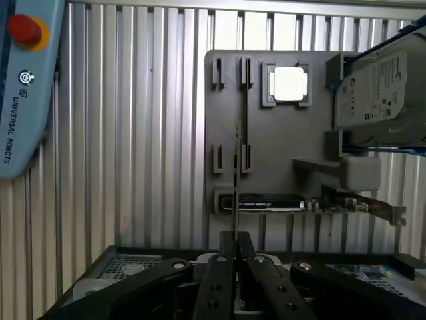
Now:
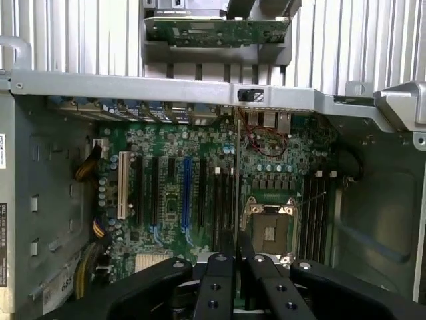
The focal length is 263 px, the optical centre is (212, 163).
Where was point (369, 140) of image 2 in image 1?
out of view
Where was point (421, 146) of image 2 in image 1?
out of view
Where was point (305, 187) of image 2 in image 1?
out of view
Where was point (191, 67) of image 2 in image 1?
[254, 218]
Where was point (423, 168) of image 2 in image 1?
out of view
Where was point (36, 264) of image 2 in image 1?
out of view
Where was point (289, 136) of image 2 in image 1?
hidden
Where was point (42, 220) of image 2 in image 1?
out of view
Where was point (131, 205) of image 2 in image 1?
out of view
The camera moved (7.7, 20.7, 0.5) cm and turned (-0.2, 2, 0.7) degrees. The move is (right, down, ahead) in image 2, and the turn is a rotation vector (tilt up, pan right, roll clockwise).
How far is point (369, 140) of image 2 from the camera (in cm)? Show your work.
In image 1: out of view, so can't triangulate
Depth by eye ≈ 30.0 cm
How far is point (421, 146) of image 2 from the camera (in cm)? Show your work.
In image 1: out of view, so can't triangulate
Depth by eye ≈ 21.6 cm
